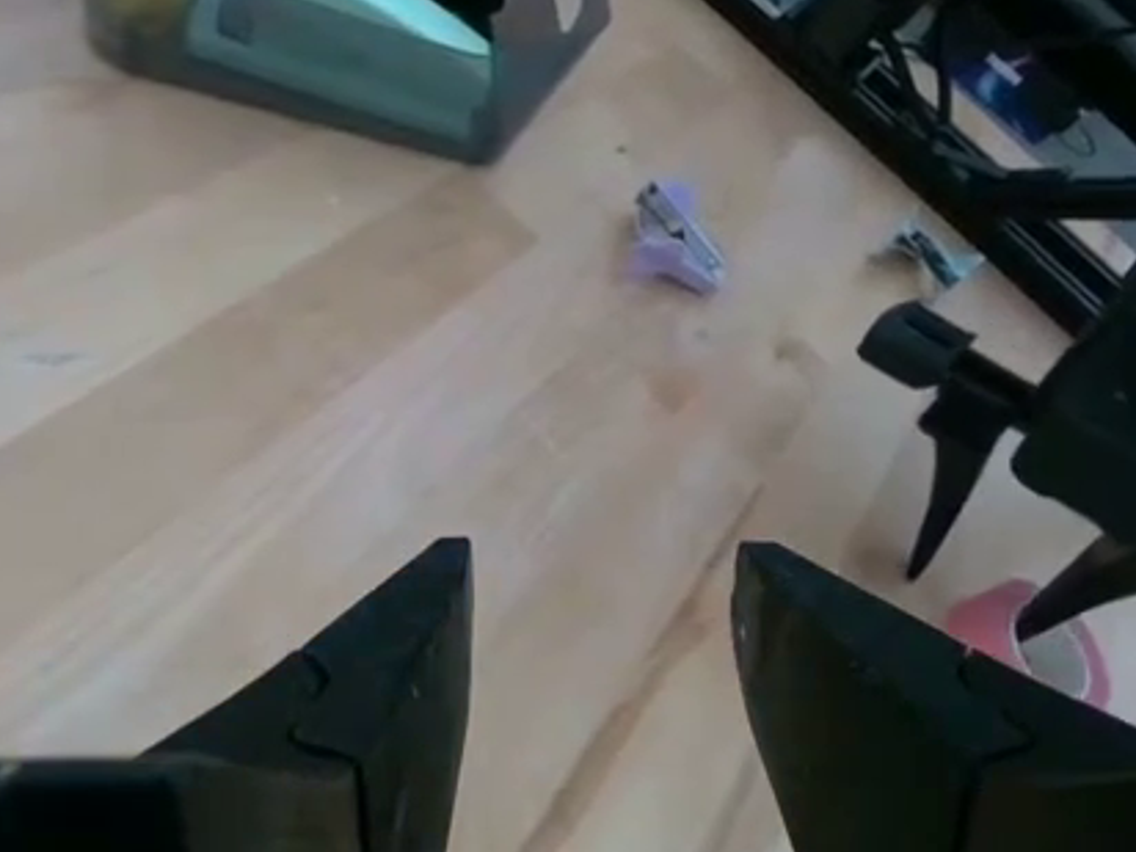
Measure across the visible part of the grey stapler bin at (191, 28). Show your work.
True size ~ 19.5 cm
Edge pixels: (89, 34), (596, 34)
Apparent size = 596 - 89 = 507 px
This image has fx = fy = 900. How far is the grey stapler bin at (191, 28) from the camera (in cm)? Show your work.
Depth = focal length * true size / apparent size = 900 * 19.5 / 507 = 34.6 cm
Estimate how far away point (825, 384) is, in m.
0.43
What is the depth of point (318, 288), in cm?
32.7
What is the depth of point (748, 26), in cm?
57.6
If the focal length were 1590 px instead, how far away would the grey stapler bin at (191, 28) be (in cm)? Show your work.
Depth = focal length * true size / apparent size = 1590 * 19.5 / 507 = 61.2 cm
